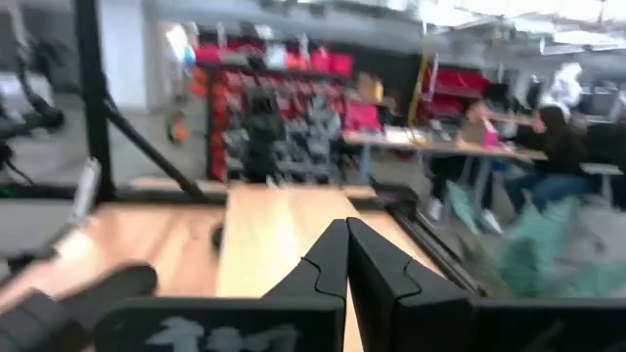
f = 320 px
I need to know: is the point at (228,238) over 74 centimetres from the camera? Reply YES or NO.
NO

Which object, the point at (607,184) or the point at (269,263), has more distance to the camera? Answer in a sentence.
Between the point at (607,184) and the point at (269,263), the one lying at greater depth is the point at (607,184).

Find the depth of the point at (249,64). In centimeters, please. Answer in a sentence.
From the lens, the point at (249,64) is about 219.5 centimetres away.

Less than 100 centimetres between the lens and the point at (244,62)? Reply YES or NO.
NO

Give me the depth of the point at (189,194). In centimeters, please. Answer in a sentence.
From the viewpoint of this photo, the point at (189,194) is 77.9 centimetres away.

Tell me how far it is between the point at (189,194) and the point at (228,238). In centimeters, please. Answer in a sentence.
The distance separating the point at (189,194) and the point at (228,238) is roughly 46.3 centimetres.

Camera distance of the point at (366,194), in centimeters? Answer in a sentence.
From the viewpoint of this photo, the point at (366,194) is 90.0 centimetres away.

